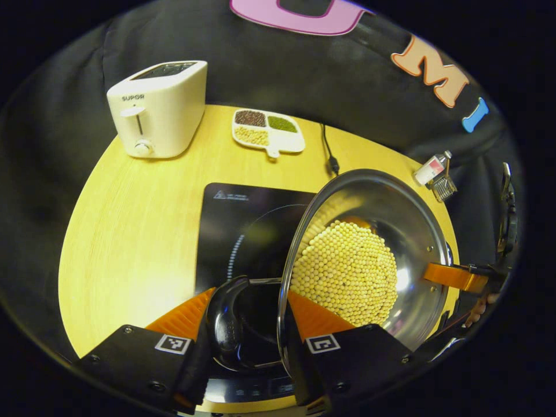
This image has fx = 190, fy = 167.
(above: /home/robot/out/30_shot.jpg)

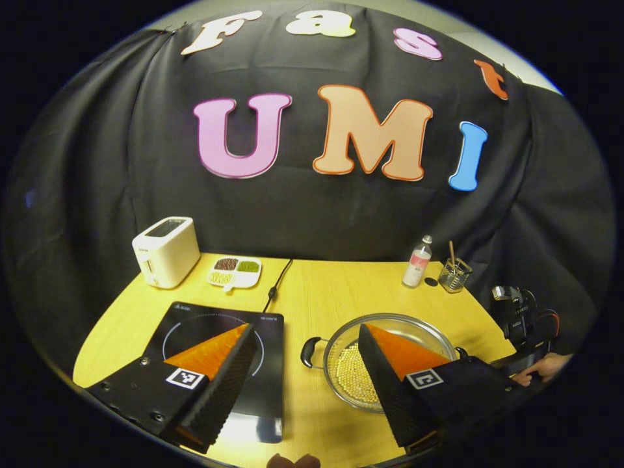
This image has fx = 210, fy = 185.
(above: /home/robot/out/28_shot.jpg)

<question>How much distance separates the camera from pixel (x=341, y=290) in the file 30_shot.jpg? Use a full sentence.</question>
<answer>The scene depth at pixel (x=341, y=290) in the file 30_shot.jpg is 16.9 cm.</answer>
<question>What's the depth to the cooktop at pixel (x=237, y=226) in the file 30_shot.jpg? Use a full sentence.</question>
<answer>The cooktop at pixel (x=237, y=226) in the file 30_shot.jpg has a depth from the camera of 18.8 cm.</answer>
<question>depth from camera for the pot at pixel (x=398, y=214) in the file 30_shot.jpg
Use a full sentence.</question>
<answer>From the lens, the pot at pixel (x=398, y=214) in the file 30_shot.jpg is about 20.0 cm away.</answer>
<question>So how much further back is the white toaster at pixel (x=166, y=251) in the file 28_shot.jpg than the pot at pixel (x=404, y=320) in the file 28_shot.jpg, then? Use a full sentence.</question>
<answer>With the pot at pixel (x=404, y=320) in the file 28_shot.jpg set to zero depth, the white toaster at pixel (x=166, y=251) in the file 28_shot.jpg sits at 6.6 cm.</answer>
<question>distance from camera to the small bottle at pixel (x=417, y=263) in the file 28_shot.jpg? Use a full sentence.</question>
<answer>Seen from the camera, the small bottle at pixel (x=417, y=263) in the file 28_shot.jpg lies at a depth of 55.3 cm.</answer>
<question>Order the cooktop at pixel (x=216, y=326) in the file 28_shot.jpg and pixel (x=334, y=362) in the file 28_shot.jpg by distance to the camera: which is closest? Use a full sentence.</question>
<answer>Of the cooktop at pixel (x=216, y=326) in the file 28_shot.jpg and pixel (x=334, y=362) in the file 28_shot.jpg, nearest the camera position is pixel (x=334, y=362) in the file 28_shot.jpg.</answer>
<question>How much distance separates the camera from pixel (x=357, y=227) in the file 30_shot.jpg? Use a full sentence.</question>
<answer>The distance between the lens and pixel (x=357, y=227) in the file 30_shot.jpg is 21.4 cm.</answer>
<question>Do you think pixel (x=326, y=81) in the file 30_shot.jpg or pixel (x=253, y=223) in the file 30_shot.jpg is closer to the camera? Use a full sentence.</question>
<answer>Of pixel (x=326, y=81) in the file 30_shot.jpg and pixel (x=253, y=223) in the file 30_shot.jpg, the one in front from the camera's view is pixel (x=253, y=223) in the file 30_shot.jpg.</answer>
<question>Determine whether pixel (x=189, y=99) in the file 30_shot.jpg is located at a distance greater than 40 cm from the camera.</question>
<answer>no</answer>
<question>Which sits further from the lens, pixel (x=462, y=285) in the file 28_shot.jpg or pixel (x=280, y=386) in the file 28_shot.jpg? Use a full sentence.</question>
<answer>Checking pixel (x=280, y=386) in the file 28_shot.jpg against pixel (x=462, y=285) in the file 28_shot.jpg, the farther from the camera turns out to be pixel (x=462, y=285) in the file 28_shot.jpg.</answer>
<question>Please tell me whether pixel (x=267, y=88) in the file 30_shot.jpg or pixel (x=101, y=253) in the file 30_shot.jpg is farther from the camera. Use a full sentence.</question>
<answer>Of pixel (x=267, y=88) in the file 30_shot.jpg and pixel (x=101, y=253) in the file 30_shot.jpg, the one sitting further away is pixel (x=267, y=88) in the file 30_shot.jpg.</answer>
